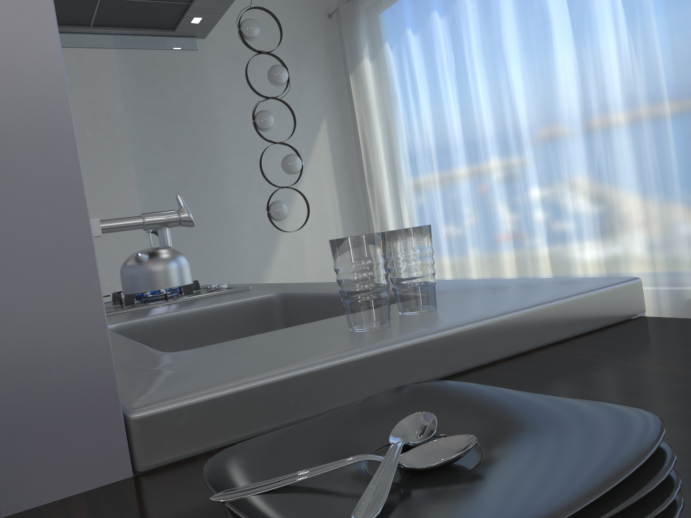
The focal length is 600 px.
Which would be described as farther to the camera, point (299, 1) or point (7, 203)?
point (299, 1)

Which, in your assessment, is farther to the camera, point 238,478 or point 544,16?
point 544,16

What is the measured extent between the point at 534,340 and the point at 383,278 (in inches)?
8.1

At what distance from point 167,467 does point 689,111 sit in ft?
10.0

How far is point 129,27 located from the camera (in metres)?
2.52

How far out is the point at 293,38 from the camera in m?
5.35

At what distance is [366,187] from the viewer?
17.9 ft

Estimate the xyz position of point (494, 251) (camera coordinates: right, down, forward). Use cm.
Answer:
(104, -5, 417)

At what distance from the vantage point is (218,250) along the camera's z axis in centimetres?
493

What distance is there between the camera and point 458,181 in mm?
4387

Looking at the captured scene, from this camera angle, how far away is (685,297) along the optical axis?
3049mm

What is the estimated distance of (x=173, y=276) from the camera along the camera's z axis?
1860 mm

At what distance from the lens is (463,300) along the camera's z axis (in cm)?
89

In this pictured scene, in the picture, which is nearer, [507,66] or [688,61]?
[688,61]

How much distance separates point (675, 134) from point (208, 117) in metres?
3.45

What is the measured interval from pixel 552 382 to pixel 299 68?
5.15 meters

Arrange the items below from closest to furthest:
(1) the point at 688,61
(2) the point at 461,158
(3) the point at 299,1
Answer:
(1) the point at 688,61, (2) the point at 461,158, (3) the point at 299,1

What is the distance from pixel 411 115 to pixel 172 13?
2572 millimetres

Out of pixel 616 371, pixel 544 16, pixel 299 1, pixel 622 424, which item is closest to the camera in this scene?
pixel 622 424

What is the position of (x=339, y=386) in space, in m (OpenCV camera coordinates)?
(-0.01, 0.13, 0.62)

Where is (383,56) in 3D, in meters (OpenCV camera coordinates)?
(0.31, -1.67, 4.94)

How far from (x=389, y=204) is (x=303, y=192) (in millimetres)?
770

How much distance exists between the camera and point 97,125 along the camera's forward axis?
3705 mm
